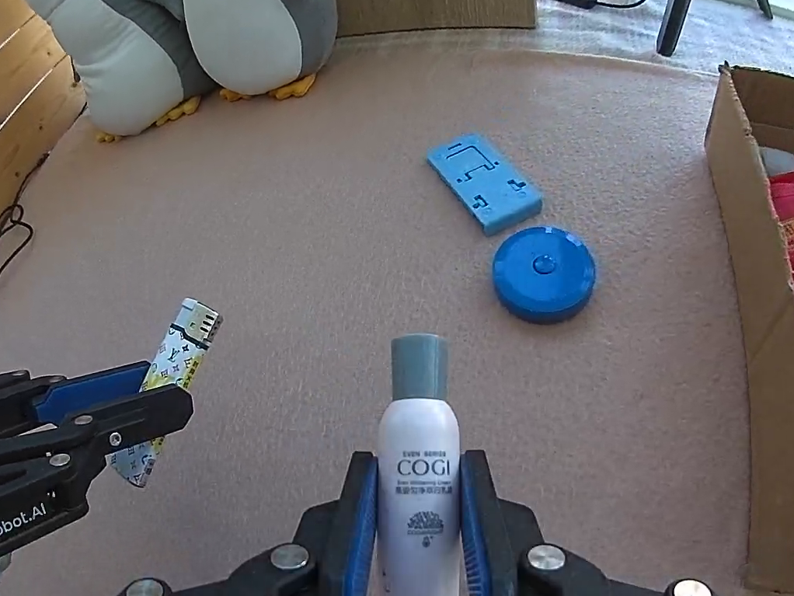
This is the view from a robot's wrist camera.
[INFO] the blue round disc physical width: 1.9 inches.
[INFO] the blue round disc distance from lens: 8.6 inches.
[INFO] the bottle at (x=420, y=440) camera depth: 4.3 inches.
